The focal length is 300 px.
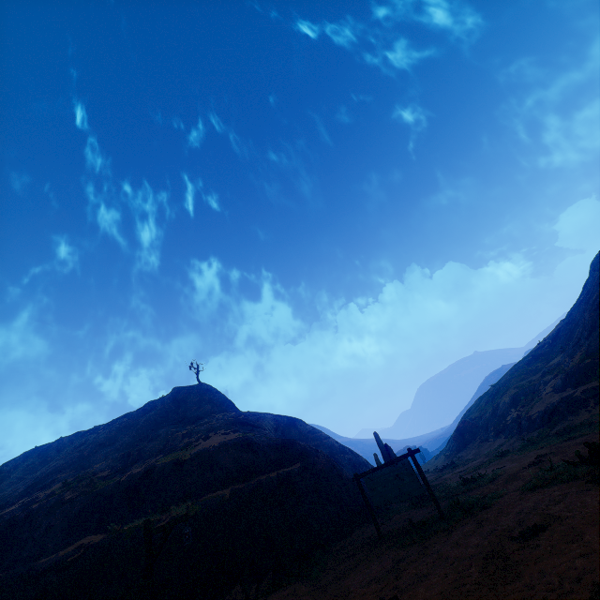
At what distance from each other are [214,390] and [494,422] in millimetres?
34831

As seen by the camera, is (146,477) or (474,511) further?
(146,477)

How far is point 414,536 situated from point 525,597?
6.07 m

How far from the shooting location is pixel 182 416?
118 ft

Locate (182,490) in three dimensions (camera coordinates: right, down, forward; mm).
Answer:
(-6220, 10086, 15859)

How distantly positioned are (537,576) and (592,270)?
52.5 m

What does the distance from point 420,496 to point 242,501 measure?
8632mm

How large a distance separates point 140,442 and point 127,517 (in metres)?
19.3

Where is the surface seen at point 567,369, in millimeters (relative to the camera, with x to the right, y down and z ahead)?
(20451, 5336, 22922)

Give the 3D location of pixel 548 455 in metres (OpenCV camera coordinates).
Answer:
(11.11, 6.93, 13.39)

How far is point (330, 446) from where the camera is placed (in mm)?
36906

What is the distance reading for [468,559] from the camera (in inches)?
240

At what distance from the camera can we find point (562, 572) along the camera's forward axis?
4281mm

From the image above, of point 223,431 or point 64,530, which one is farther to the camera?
point 223,431

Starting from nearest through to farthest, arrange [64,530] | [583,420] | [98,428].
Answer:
[64,530] < [583,420] < [98,428]

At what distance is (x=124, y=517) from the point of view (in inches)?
619

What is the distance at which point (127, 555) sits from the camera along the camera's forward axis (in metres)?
11.1

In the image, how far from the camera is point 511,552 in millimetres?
5613

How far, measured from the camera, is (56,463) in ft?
101

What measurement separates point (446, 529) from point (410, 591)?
3874 millimetres

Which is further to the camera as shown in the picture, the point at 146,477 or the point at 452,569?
the point at 146,477

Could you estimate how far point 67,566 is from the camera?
1109cm

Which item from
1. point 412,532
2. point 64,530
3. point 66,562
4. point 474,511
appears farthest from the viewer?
point 64,530
